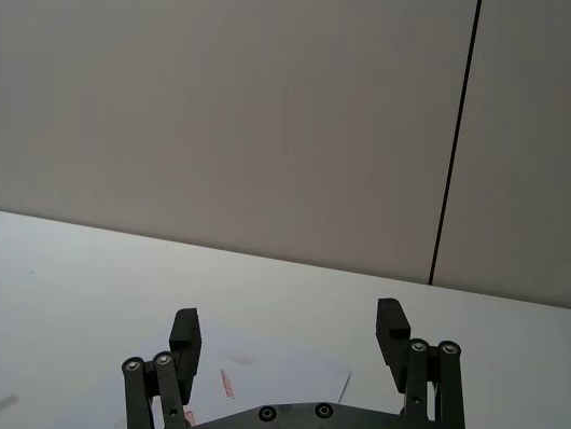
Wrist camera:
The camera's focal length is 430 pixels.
Q1. Which is more close to camera, the spot at pixel (340,120) or the spot at pixel (12,401)?
A1. the spot at pixel (12,401)

Q2. How far does the camera sit from the spot at pixel (563,337)?
A2. roughly 0.472m

Q3. distance the spot at pixel (429,141) and the spot at pixel (516,135)
A3. roughly 0.098m

Q4. Tell me how far it is between the spot at pixel (563,337) and the spot at pixel (340,120).
A4. roughly 0.360m

Q5. Between the spot at pixel (12,401) and the spot at pixel (311,40), what's the distance?
A5. roughly 0.501m

Q6. Would the spot at pixel (429,141) be more than 0.2m from the camera in this shot? (yes/no)
A6. yes

